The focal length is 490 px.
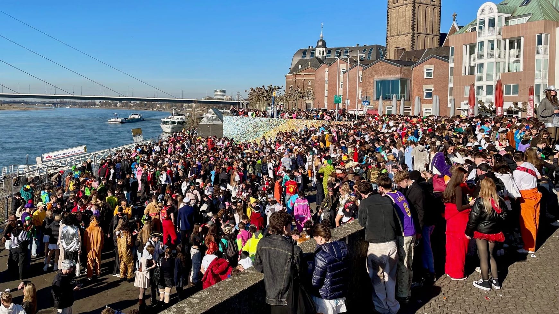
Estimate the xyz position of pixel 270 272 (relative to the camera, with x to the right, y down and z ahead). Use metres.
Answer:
(-0.08, 0.95, 4.02)

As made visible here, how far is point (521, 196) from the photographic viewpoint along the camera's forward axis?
6.81 meters

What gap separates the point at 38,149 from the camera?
3132 inches

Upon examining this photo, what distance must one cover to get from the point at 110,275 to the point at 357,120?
831 inches

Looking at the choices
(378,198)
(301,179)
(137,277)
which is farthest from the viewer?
(301,179)

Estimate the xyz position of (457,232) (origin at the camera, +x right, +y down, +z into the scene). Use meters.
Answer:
(2.16, 0.92, 5.96)

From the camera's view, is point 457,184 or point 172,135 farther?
point 172,135

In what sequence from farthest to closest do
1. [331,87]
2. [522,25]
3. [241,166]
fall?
[331,87] → [522,25] → [241,166]

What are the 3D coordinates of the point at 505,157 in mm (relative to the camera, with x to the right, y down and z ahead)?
(4018, 9, 8727)

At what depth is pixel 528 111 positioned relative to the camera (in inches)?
749

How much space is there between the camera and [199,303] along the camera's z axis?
3605 mm

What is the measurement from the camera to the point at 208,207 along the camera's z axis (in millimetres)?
11367

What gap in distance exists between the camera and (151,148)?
29.4m

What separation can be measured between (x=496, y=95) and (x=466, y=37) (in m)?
24.2

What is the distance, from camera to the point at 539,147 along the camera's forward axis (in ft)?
33.8

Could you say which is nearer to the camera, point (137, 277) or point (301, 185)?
point (137, 277)

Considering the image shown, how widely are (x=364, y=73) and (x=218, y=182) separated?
4645cm

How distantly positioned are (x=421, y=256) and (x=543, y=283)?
1.39m

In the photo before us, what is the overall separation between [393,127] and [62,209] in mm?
13620

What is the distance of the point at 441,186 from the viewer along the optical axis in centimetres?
684

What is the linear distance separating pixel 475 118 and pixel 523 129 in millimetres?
7924

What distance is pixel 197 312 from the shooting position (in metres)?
3.46

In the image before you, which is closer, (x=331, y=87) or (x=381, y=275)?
(x=381, y=275)
